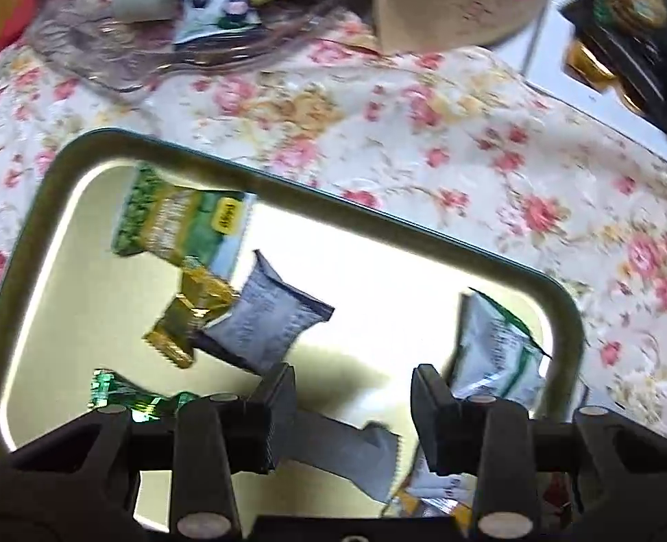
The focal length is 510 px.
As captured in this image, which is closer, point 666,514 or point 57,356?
point 666,514

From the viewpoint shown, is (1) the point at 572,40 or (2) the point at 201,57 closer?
(2) the point at 201,57

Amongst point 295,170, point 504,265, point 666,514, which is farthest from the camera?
point 295,170

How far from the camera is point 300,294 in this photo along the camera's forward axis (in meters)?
0.251

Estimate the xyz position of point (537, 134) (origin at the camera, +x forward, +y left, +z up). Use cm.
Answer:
(26.5, -11.5, 7.7)

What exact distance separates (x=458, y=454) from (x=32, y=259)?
252 millimetres

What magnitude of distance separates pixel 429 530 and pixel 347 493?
0.691 ft

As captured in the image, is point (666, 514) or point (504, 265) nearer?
point (666, 514)

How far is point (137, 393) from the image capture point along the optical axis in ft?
0.823

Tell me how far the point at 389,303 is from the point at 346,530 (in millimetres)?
210

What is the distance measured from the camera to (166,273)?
268 millimetres

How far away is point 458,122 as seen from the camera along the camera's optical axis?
0.880ft

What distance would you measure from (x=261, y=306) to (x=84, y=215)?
0.398 feet

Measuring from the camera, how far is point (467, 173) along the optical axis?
283 mm

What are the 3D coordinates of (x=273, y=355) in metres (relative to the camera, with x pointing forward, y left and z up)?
(0.245, 0.029, -0.041)

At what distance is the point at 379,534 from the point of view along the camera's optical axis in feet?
0.201

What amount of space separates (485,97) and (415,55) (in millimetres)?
52

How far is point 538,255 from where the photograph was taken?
27.8 cm

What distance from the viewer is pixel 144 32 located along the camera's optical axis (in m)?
0.268

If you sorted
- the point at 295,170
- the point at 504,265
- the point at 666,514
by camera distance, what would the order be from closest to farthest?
the point at 666,514, the point at 504,265, the point at 295,170

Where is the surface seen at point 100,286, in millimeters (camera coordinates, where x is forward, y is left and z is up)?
(264, 130, -9)

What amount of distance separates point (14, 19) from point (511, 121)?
34.6cm

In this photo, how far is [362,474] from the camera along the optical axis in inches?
9.76
